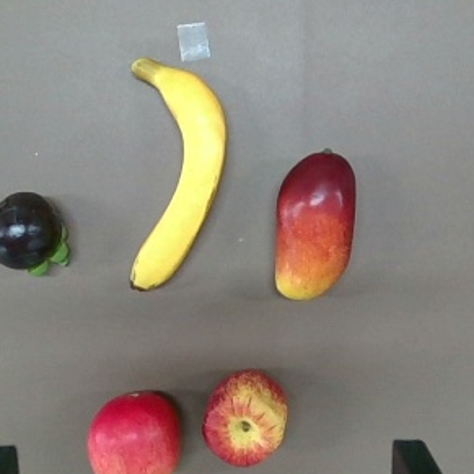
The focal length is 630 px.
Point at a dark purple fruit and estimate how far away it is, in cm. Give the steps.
Position in the image: (25, 235)
Opposite edges: (8, 196), (38, 275)
Span in the image = √((38 - 8)² + (275 - 196)²) = 85 px
Physical span ≈ 6.9 cm
Depth = focal length · physical span / span in the image = 630 · 6.9 / 85 = 51.1 cm
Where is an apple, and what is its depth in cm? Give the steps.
Position in the image: (246, 416)
Opposite edges: (236, 464), (255, 370)
Span in the image = √((255 - 236)² + (464 - 370)²) = 96 px
Physical span ≈ 7.5 cm
Depth = focal length · physical span / span in the image = 630 · 7.5 / 96 = 49.2 cm
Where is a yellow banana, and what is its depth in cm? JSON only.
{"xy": [191, 101], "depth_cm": 50.3}
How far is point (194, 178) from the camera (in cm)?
50.2
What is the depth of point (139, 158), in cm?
53.6
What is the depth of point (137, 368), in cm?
55.7
